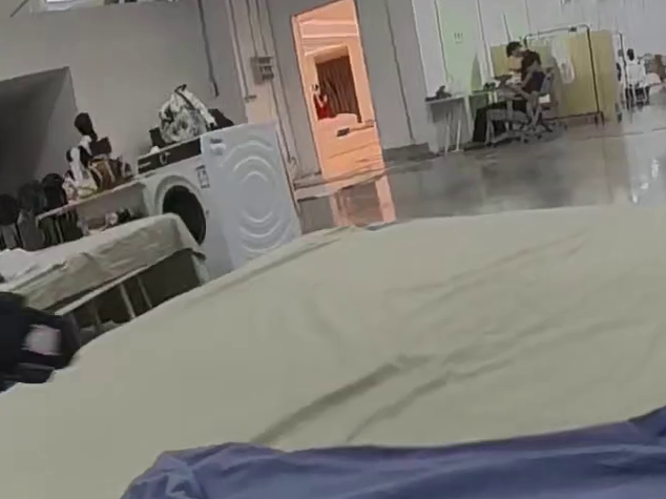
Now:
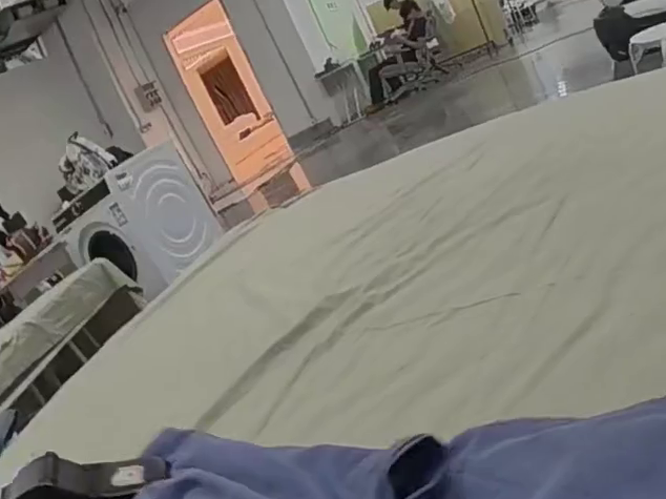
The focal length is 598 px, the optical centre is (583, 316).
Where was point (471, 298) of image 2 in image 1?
[557, 414]
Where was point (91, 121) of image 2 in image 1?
[202, 77]
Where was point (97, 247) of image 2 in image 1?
[173, 201]
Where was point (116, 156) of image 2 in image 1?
[216, 119]
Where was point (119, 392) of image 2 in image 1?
[159, 372]
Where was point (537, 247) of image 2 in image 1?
[634, 375]
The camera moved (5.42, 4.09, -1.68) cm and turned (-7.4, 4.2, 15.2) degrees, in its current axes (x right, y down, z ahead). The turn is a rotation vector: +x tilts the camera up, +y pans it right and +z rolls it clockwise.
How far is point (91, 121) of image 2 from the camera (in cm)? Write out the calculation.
Match in image 1: (202, 77)
Lens distortion: too large to triangulate
Depth by eye ≈ 581.7 cm
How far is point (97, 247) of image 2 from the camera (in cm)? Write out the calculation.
Match in image 1: (173, 201)
Lens distortion: too large to triangulate
Depth by eye ≈ 232.6 cm
